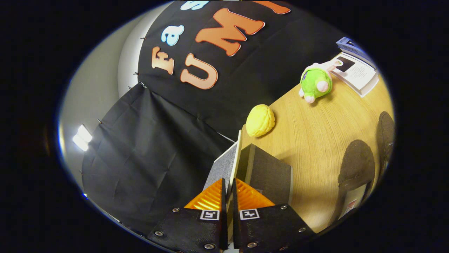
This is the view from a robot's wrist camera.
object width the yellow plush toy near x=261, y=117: 0.126 metres
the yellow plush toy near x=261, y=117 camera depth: 0.472 metres
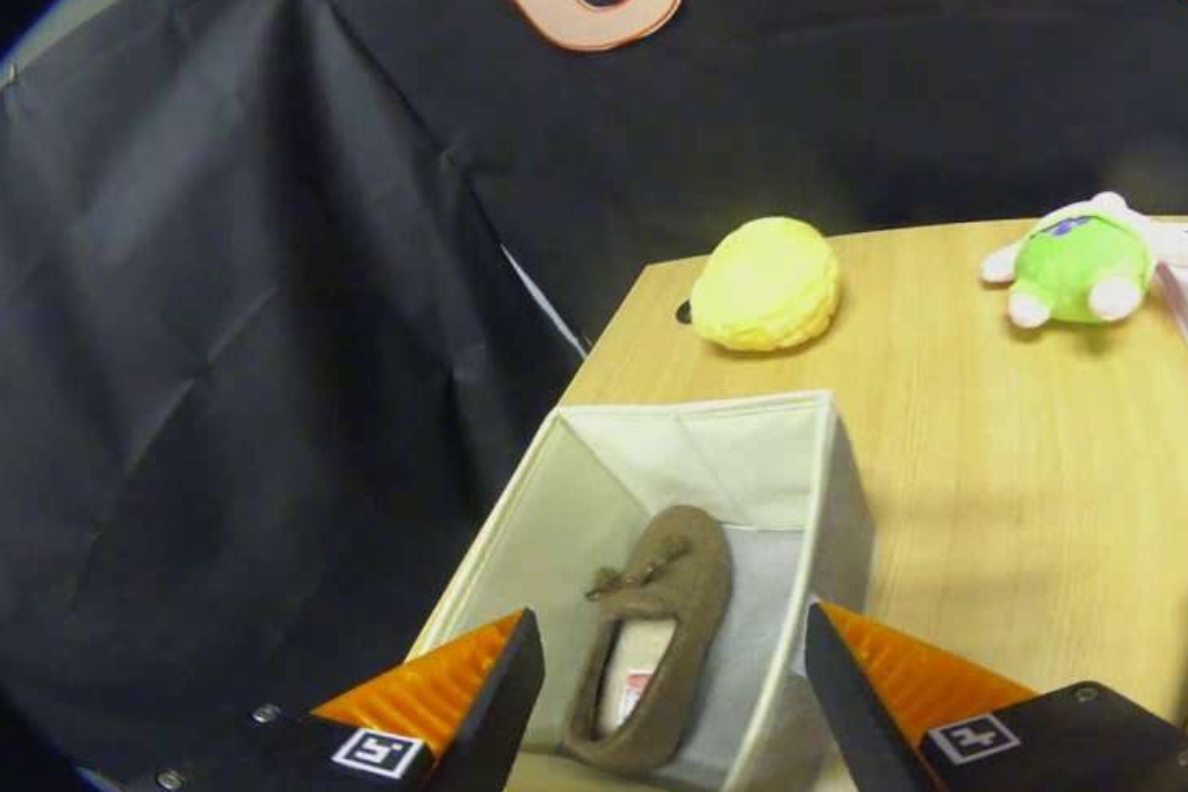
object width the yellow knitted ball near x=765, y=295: 0.142 metres
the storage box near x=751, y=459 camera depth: 0.302 metres
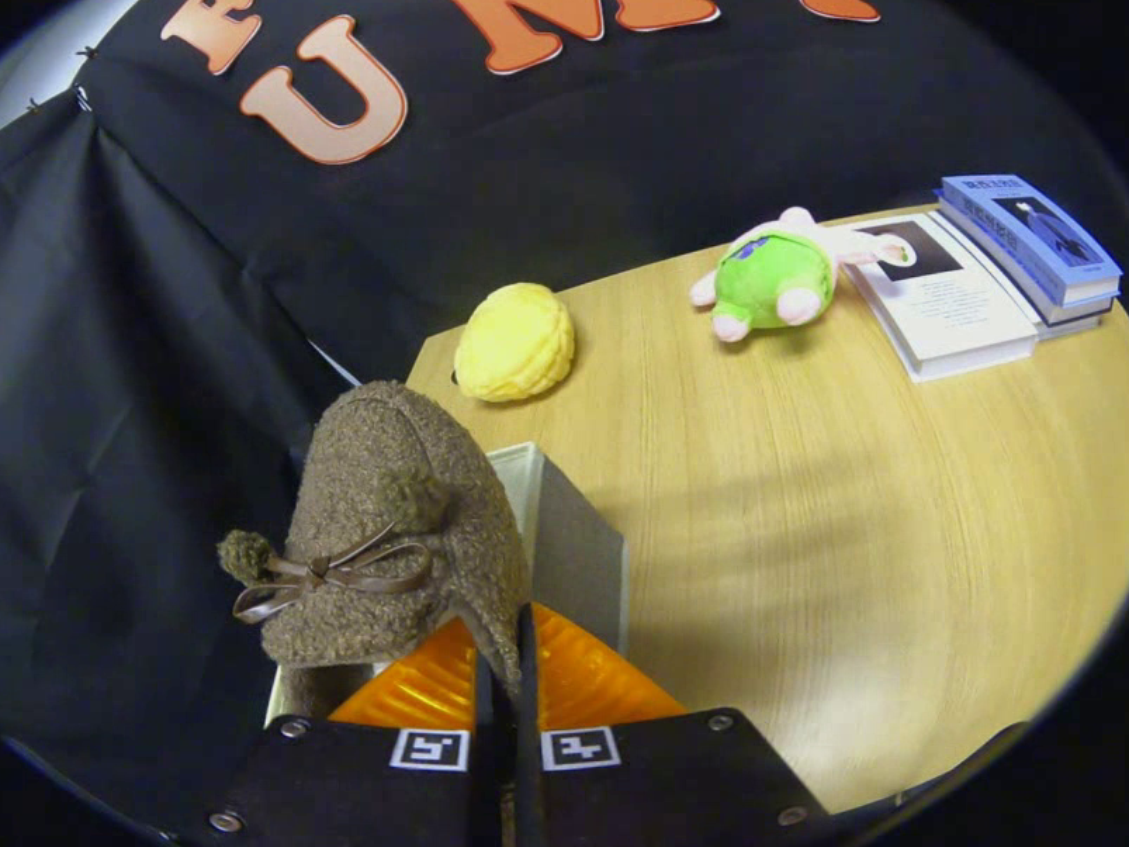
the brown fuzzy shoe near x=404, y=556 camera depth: 0.123 metres
